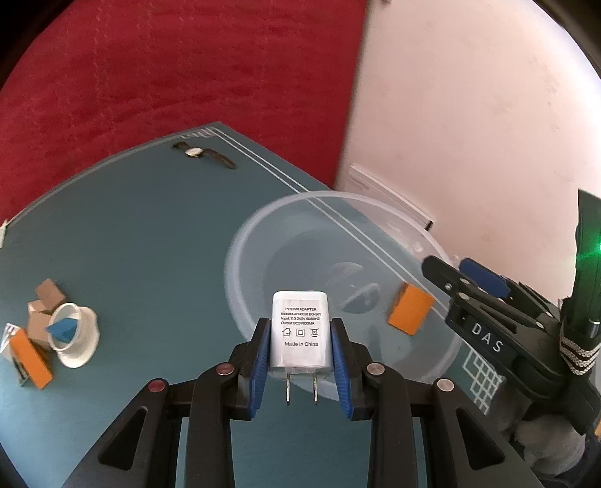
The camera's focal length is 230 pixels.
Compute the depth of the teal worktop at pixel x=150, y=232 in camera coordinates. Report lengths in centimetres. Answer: 24.0 centimetres.
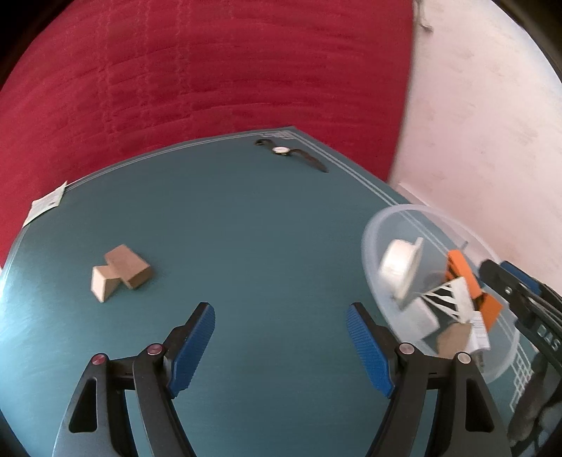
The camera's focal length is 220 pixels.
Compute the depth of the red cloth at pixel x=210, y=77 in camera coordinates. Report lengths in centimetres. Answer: 37.5 centimetres.
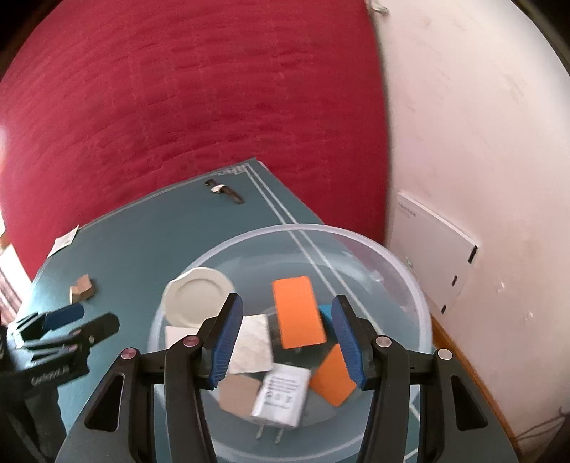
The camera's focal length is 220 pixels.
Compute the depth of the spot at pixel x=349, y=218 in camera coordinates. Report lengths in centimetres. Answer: 82.5 centimetres.
